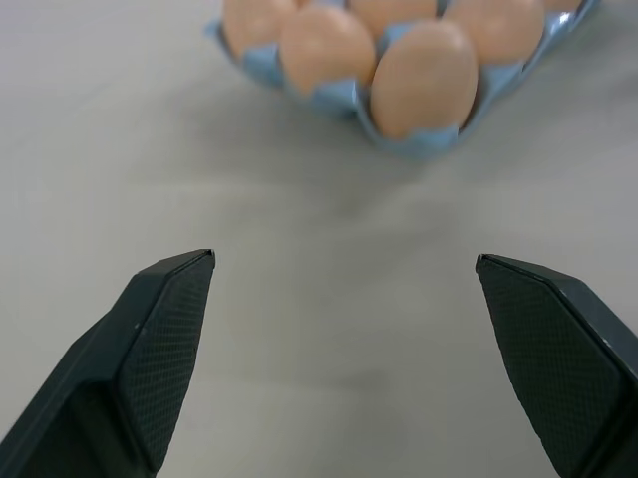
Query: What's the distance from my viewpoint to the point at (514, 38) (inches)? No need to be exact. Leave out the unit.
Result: 6
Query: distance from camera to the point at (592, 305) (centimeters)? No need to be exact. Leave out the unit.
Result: 7
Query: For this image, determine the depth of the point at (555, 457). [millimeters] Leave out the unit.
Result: 69
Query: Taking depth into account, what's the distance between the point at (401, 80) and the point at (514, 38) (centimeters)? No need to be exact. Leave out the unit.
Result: 5
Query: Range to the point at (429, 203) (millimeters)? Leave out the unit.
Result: 159
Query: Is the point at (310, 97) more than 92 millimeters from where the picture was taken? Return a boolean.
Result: true
